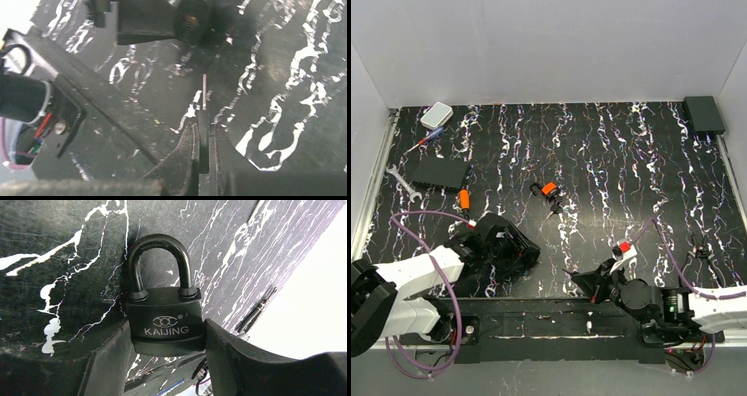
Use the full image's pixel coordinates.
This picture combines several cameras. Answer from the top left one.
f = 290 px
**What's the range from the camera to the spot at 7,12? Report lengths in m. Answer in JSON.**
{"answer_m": 0.655}

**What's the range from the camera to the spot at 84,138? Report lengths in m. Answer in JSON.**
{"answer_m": 0.368}

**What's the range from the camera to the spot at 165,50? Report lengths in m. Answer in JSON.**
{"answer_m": 0.312}

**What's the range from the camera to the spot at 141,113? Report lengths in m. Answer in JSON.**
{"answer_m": 0.309}

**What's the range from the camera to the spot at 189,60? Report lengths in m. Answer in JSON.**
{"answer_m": 0.284}

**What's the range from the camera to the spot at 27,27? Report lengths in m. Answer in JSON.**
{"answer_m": 0.627}

